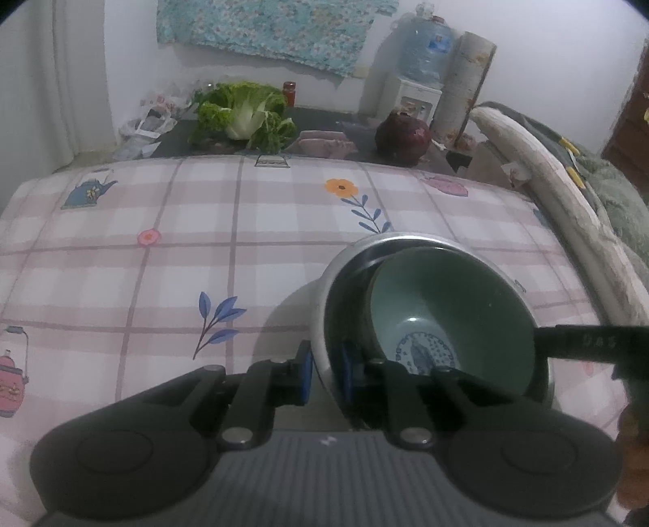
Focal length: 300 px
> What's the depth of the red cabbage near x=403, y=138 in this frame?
It's about 45.3 cm away.
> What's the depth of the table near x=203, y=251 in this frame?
It's about 22.9 cm away.
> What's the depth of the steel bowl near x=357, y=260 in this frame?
It's about 17.9 cm away.
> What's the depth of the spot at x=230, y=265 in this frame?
It's about 22.6 cm away.
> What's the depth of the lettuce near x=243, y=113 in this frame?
It's about 40.6 cm away.
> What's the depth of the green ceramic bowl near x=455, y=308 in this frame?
It's about 20.4 cm away.
